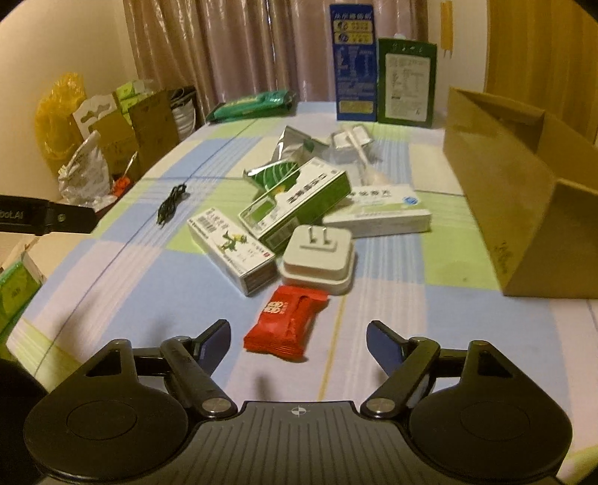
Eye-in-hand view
Does the point at x=198, y=43 or the white plug adapter at x=318, y=259 sit farther from the camera?
Answer: point at x=198, y=43
Given the point at x=333, y=269 and the point at x=123, y=62, return the one closer to the camera.
Answer: point at x=333, y=269
Depth of the red snack packet at x=287, y=323 from the viewer in inches? Just the number.
Answer: 8.0
Camera distance of the open cardboard box at x=523, y=194 in inches? Just the number.
Answer: 7.0
From the camera, how far is the point at x=98, y=212 in inches? Just the number.
Answer: 33.7
At what distance from the camera does the point at x=179, y=305 appear in inches? Just the number.
Answer: 9.8
How far away does the point at x=135, y=281 sit from the point where this was shot in inches? Just the number.
Answer: 11.0
